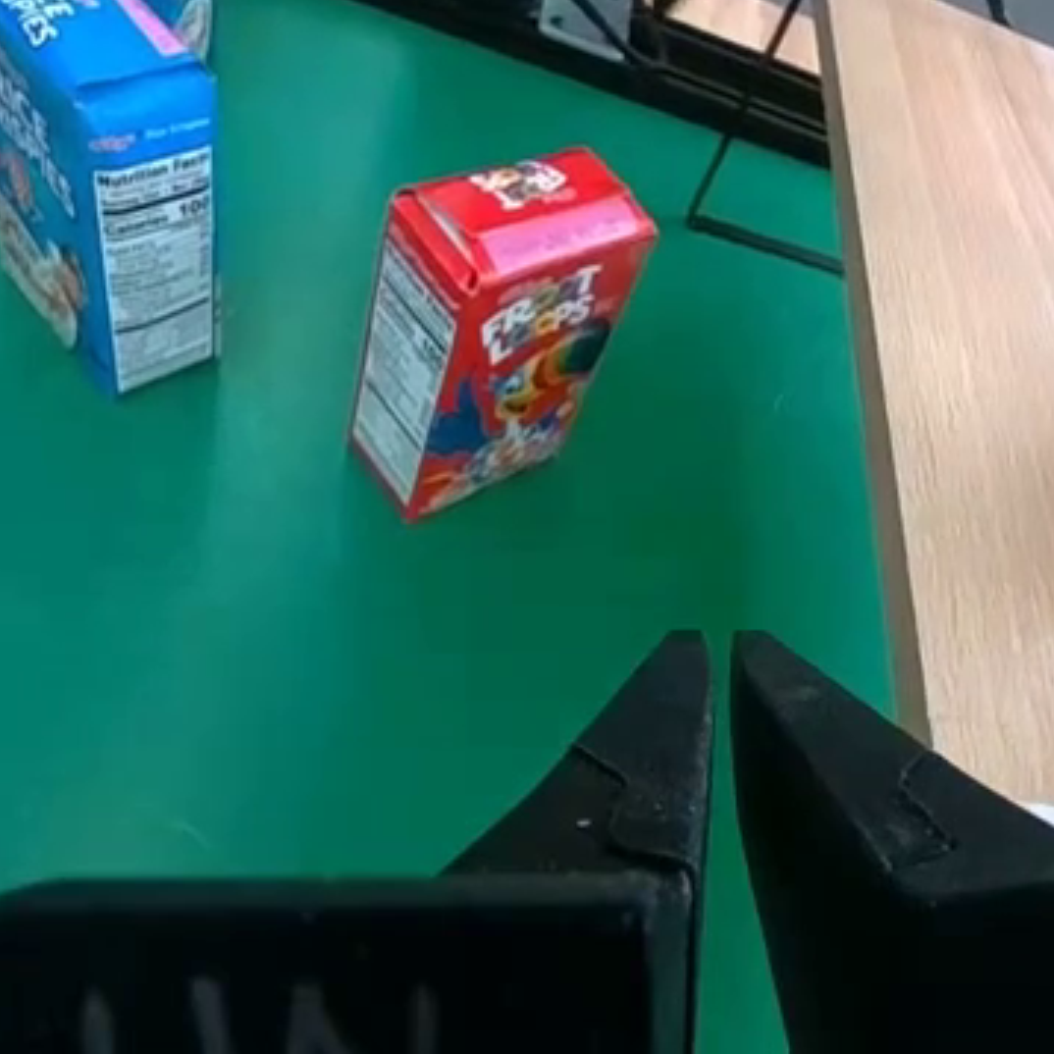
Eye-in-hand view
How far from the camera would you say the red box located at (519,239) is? 10.5 in.
